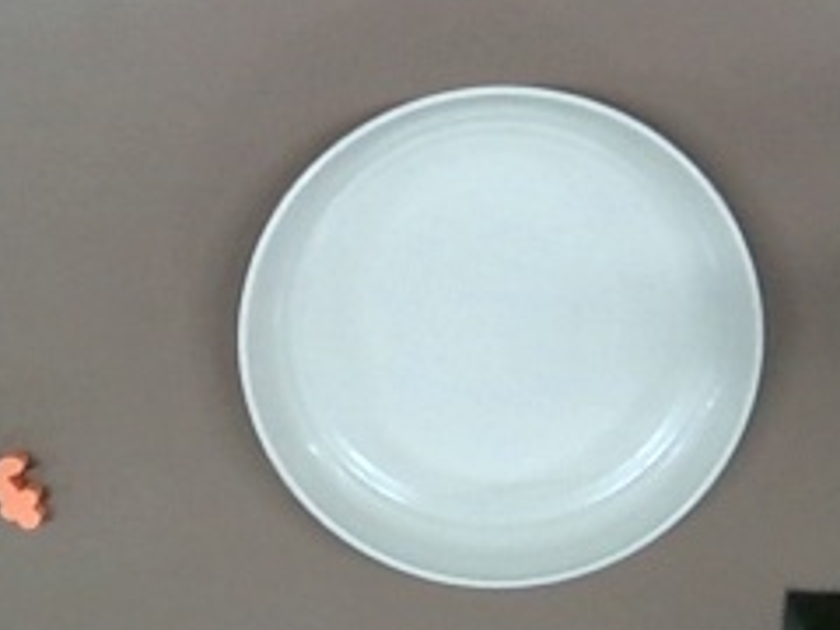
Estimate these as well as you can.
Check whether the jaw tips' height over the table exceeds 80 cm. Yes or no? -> no
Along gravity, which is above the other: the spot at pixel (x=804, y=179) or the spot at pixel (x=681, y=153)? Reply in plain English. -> The spot at pixel (x=681, y=153) is higher.
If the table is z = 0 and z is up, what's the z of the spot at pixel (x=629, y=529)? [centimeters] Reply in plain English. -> Its height is 1.7 cm.
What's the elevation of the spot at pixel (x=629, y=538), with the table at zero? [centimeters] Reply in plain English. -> Its height is 2.0 cm.
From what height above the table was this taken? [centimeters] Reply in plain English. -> It's 51.1 cm up.
